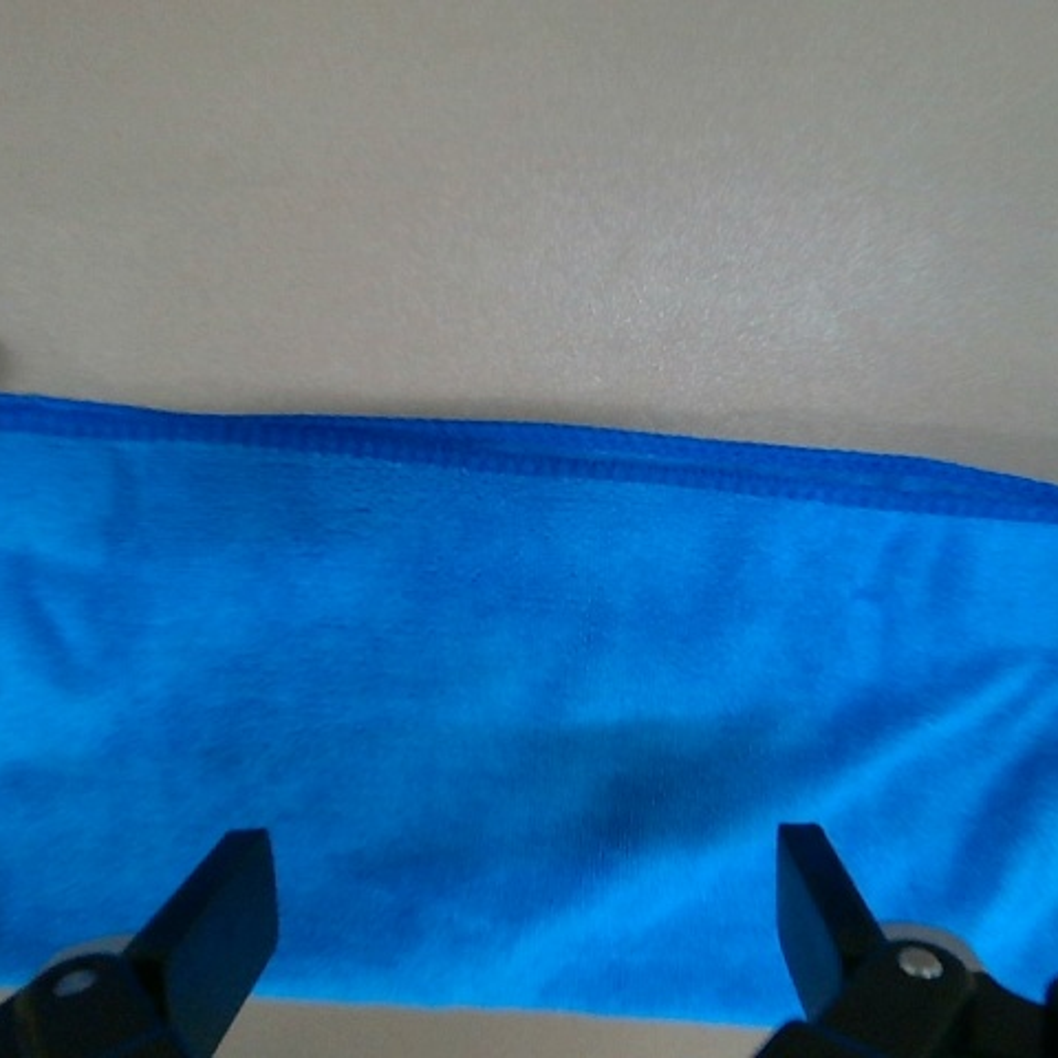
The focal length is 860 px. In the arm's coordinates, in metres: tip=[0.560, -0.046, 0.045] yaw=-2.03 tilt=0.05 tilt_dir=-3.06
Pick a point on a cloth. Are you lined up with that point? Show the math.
Cloth: at (521, 677)
Going straight down, the gripper lands at: (532, 746)
Offset right in the image ≈ -0.002 m
Offset up in the image ≈ 0.018 m
Image right, in the arm's axes = (cos(yaw), sin(yaw)) = (cos(-2.03), sin(-2.03)) = (-0.443, -0.896)
Image up, in the arm's axes = (-sin(yaw), cos(yaw)) = (0.896, -0.443)
Move = offset right × image right + offset up × image up = -0.002 × (-0.443, -0.896) + 0.018 × (0.896, -0.443) = (0.017, -0.006) m
Goal = tip + move = (0.560, -0.046) + (0.017, -0.006) = (0.577, -0.052) m
Distance to move = √(0.017² + (-0.006)²) = 0.018 m
Lined up (within 0.02 m)? 0.018 < 0.02, so yes
